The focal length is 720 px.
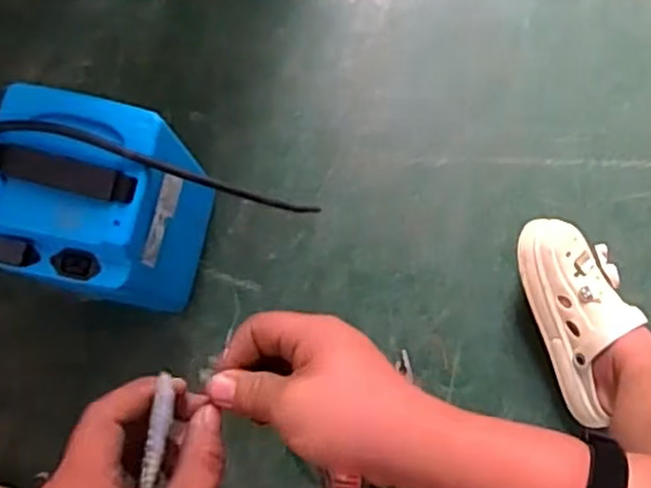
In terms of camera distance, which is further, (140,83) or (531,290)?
(140,83)

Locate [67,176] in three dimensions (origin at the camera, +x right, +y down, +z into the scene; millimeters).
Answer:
(-240, -63, 734)

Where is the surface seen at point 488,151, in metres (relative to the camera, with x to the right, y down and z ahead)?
(0.233, -0.131, 1.005)

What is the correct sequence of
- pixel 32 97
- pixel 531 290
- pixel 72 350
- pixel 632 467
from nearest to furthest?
pixel 632 467 < pixel 32 97 < pixel 531 290 < pixel 72 350

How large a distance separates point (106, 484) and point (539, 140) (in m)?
0.809

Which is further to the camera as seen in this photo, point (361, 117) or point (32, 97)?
point (361, 117)

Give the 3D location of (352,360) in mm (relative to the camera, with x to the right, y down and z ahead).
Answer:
(15, 61, 374)

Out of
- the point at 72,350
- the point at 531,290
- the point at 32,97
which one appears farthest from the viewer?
the point at 72,350

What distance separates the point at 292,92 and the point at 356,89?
0.291ft

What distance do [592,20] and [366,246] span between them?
0.474 metres

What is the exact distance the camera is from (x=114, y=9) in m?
1.045

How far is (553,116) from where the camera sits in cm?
100.9

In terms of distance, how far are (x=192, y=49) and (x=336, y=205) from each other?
0.949 feet

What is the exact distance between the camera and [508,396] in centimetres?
90.8

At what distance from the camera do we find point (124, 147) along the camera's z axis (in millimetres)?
723

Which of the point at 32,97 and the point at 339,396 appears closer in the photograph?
the point at 339,396

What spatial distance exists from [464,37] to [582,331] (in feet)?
1.515

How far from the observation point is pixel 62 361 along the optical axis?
95.8 cm

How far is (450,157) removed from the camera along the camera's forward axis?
100.6 centimetres

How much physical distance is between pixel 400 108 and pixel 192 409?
0.703m

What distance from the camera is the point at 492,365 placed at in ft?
3.031

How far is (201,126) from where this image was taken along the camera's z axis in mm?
1006

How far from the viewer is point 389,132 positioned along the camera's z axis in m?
1.014
